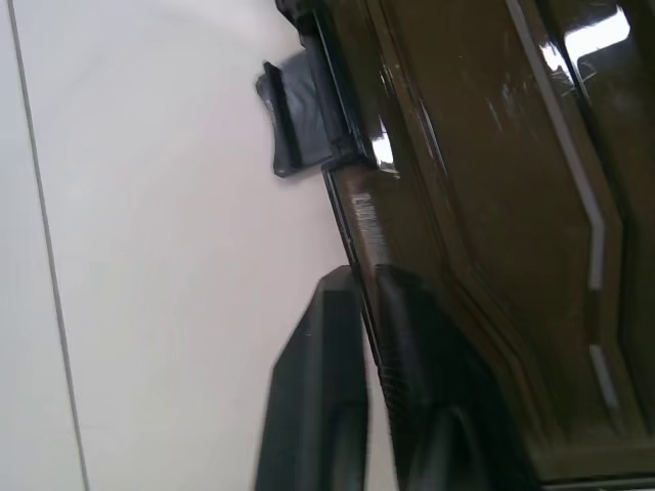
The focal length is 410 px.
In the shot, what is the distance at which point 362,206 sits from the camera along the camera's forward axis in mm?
107

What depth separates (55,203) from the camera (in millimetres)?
162

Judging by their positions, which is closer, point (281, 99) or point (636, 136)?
point (636, 136)

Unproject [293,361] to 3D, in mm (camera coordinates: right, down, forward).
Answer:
(-6, 19, 68)

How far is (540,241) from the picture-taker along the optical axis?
91 millimetres

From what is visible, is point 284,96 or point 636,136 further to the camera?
point 284,96

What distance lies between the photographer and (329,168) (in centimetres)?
10.8

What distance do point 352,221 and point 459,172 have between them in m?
0.03

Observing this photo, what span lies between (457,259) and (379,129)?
39mm

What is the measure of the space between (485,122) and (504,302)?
0.04 metres

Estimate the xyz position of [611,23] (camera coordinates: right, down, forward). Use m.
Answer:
(0.061, -0.048, 0.086)

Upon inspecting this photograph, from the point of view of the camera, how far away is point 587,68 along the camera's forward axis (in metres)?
0.09

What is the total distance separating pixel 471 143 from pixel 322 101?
0.04 m

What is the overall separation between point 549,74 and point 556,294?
5.0 centimetres

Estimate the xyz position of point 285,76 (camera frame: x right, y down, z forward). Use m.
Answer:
(-0.012, -0.049, 0.116)

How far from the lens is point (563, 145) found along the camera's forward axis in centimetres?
8.9

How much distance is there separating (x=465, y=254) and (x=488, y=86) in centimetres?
4.1

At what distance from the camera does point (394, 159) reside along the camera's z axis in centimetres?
10.4

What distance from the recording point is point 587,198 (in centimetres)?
8.7

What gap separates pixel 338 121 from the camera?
0.343ft
